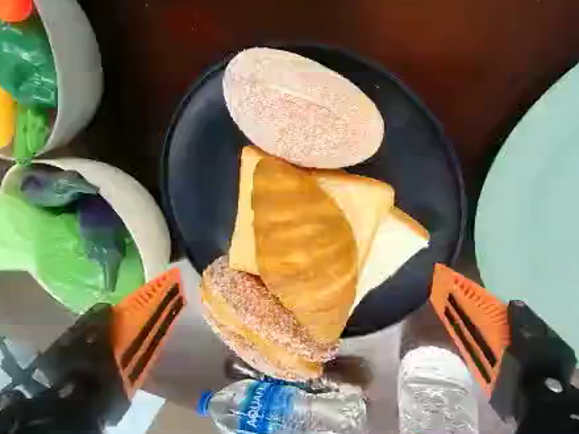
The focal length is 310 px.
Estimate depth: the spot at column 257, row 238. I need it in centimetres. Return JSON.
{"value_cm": 21.0}

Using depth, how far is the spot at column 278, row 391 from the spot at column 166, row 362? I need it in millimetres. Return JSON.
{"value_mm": 170}

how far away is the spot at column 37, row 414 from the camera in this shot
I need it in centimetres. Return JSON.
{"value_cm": 10.6}

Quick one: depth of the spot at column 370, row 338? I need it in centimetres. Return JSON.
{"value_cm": 30.5}

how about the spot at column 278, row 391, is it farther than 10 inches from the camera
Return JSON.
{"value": true}

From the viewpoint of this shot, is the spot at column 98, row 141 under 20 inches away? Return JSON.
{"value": true}

